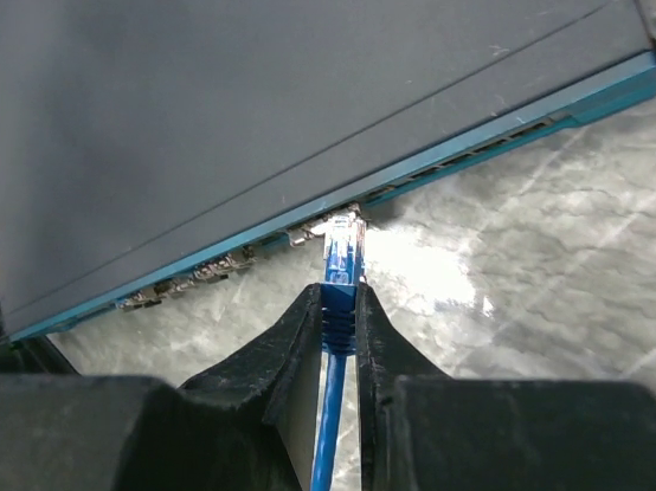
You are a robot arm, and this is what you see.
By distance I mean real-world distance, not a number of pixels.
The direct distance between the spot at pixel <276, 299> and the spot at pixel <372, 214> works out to 78 mm.
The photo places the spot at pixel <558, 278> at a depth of 171 mm.
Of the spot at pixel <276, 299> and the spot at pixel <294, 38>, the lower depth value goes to the spot at pixel <294, 38>.
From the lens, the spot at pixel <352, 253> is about 146 mm away.
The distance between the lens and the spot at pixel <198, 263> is 232 mm.
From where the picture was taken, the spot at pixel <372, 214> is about 218 mm away.
